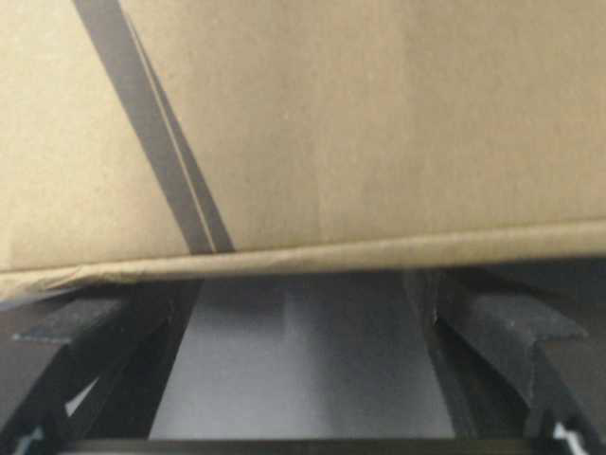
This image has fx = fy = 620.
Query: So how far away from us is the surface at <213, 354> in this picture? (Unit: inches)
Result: about 7.2 in
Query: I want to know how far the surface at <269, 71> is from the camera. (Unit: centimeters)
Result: about 8.8 cm
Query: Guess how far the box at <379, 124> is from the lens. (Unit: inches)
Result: about 3.5 in
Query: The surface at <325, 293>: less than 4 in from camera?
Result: no
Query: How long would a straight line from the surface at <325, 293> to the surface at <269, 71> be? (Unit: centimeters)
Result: about 10.1 cm
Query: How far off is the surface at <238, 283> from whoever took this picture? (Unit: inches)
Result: about 7.2 in
